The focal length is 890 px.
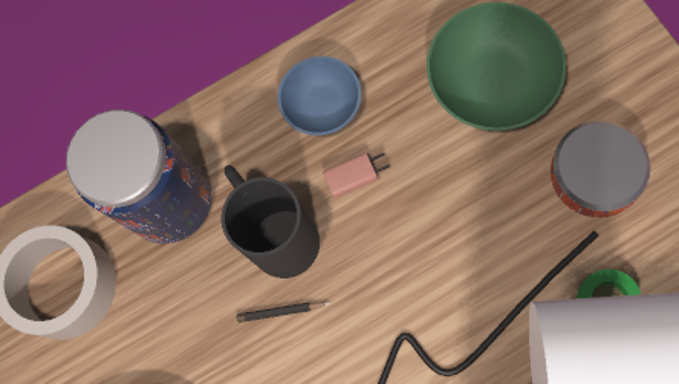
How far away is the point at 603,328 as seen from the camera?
0.375 metres

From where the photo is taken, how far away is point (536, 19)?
32.78 inches

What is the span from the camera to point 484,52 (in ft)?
2.826

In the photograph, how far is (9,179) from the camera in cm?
167.0

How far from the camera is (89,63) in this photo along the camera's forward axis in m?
1.712

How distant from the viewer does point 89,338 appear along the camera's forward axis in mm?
840

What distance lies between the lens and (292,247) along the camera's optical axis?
739mm

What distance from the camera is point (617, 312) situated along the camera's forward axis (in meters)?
0.381

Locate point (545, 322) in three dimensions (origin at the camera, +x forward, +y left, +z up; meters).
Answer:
(0.381, -0.088, -0.056)

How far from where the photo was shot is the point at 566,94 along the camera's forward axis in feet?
2.773
